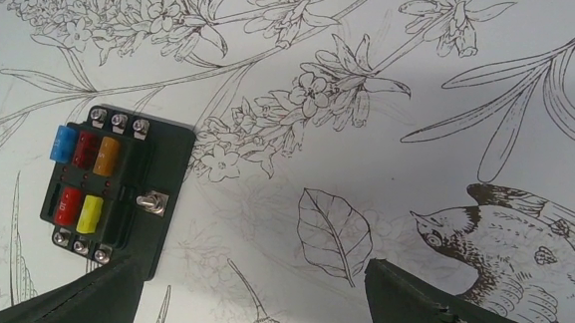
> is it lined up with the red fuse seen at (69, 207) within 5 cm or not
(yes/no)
no
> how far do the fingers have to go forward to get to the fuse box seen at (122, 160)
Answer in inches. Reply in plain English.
Counting only the direction the gripper points, the fuse box seen at (122, 160) is ahead of the jaw tips by 2.7 in.
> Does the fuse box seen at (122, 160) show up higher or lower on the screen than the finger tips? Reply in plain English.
The fuse box seen at (122, 160) is higher in the frame.
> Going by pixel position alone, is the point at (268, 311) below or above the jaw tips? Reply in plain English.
The point at (268, 311) appears below the jaw tips in the picture.
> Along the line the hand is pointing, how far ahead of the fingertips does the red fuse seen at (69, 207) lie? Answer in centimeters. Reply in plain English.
The red fuse seen at (69, 207) lies ahead of the gripper tips, along the gripper axis, by 5.0 cm.
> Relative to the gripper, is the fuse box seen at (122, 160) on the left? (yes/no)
yes
